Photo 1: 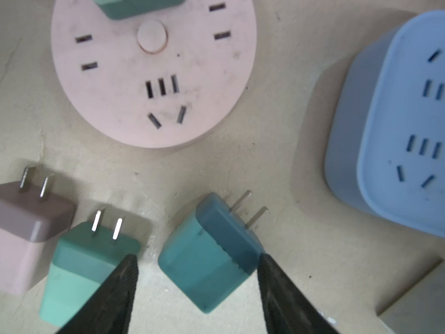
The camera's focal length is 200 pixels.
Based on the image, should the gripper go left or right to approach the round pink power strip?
Left.

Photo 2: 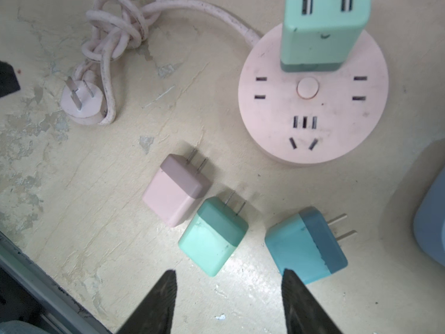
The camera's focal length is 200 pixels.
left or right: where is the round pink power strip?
Right.

